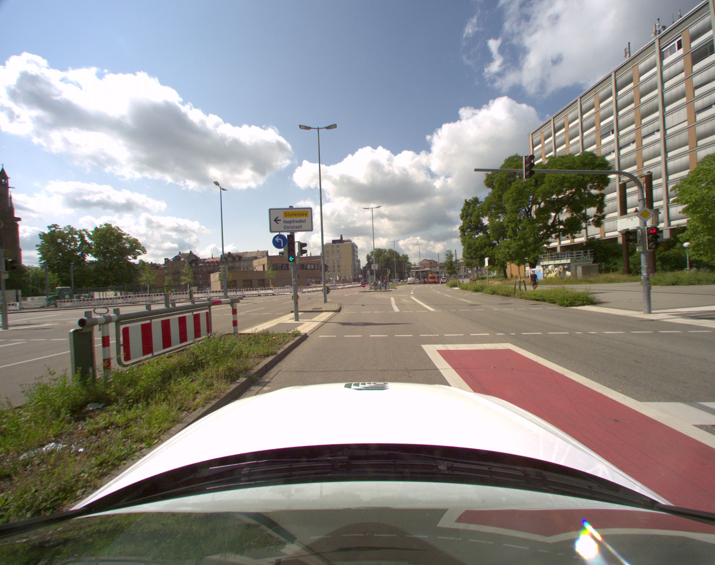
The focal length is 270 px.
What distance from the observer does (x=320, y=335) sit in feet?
25.6

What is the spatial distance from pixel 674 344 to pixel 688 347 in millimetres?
250

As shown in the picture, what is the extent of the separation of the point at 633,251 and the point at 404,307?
36169 mm

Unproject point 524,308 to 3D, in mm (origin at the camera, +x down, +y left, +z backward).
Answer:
(1333, -7977, -13148)

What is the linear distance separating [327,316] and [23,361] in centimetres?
841

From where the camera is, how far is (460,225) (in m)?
51.3

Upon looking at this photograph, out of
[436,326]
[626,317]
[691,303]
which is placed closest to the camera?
[436,326]

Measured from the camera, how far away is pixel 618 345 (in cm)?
578

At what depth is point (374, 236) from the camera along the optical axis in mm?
39470

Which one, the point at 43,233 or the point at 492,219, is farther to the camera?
the point at 43,233

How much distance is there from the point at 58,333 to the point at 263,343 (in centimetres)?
934

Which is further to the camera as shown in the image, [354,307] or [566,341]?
[354,307]

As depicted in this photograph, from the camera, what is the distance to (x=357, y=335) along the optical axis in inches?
301

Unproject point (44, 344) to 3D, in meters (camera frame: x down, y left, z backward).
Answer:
(1.79, 9.10, -7.65)

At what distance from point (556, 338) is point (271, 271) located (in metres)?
55.6

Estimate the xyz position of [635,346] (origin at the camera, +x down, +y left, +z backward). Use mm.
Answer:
(1371, -5735, -5626)

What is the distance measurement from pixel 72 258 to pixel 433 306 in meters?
96.0

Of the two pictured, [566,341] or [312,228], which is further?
[312,228]

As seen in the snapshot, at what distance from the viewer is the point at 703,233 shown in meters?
11.2

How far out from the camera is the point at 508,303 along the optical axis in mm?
15792

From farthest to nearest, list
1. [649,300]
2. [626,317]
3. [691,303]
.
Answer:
[649,300] > [691,303] > [626,317]

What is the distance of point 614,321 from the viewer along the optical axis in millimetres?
8639

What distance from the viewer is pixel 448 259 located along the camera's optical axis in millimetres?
50100
